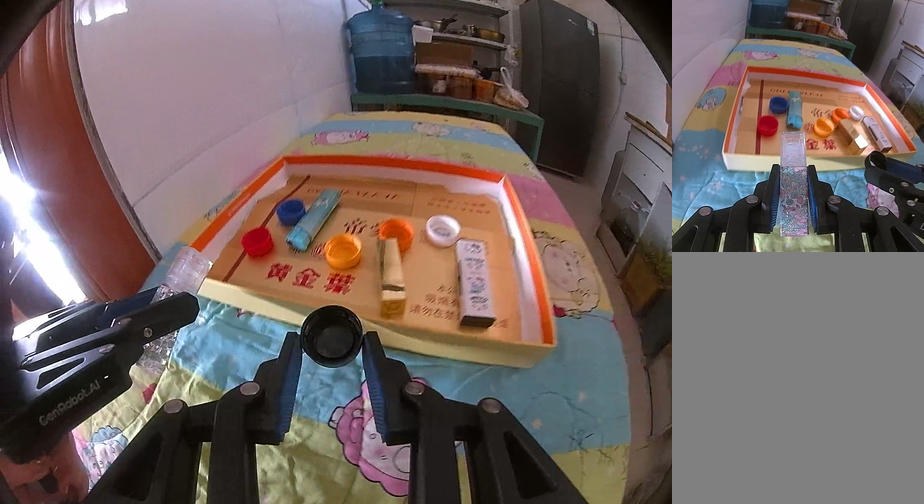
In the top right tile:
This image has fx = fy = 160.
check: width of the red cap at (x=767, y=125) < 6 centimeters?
Yes.
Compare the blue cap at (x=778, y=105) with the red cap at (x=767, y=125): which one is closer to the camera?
The red cap.
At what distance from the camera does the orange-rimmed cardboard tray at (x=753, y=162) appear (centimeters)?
~16.2 centimeters.
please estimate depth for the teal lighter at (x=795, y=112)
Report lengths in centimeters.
~24.5 centimeters.
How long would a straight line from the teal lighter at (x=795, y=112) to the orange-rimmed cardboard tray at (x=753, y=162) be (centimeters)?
~11.4 centimeters.
